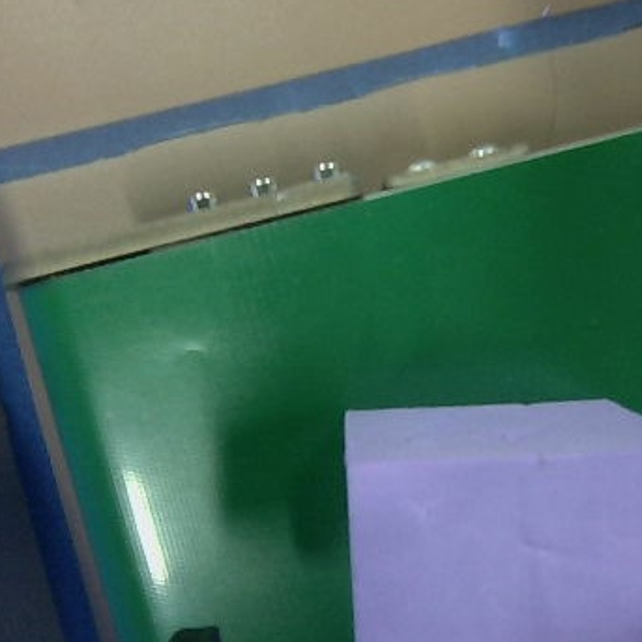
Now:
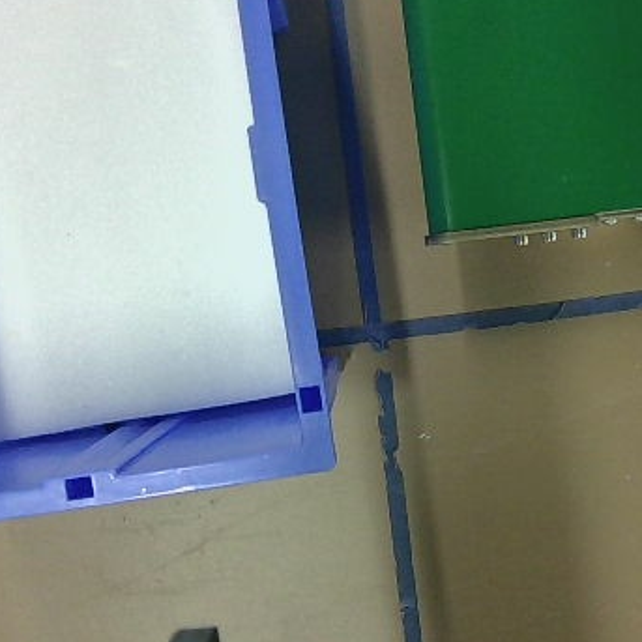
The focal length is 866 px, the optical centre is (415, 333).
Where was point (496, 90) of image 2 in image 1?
[276, 630]
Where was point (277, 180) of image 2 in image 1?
out of view
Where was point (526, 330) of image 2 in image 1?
out of view
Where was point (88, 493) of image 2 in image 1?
out of view
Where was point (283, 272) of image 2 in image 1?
out of view
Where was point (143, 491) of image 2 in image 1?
out of view
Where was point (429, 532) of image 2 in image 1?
out of view
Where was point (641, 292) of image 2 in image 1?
out of view
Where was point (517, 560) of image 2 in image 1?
out of view
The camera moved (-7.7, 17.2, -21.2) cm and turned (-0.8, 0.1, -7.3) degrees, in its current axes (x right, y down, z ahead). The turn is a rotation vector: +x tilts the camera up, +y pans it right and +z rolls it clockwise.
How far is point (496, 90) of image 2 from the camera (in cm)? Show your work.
In image 1: (276, 630)
Lens distortion: small
Without the rotation = (276, 630) rotated by (0.8, -0.1, 7.3) degrees = (239, 597)
Shift in y = 597 − 90 = 507 px
Pixels from centre = 597 − 333 = 264 px
Depth = (focal length × move down − pixels from centre × move ahead) / shift = (866 × 17.2 − 264 × (-21.2)) / 507 = (14895.2 − (-5596.8)) / 507 = 20492 / 507 = 40.4 cm
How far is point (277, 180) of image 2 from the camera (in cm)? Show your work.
In image 1: out of view, so can't triangulate
Depth by eye ≈ 35.0 cm
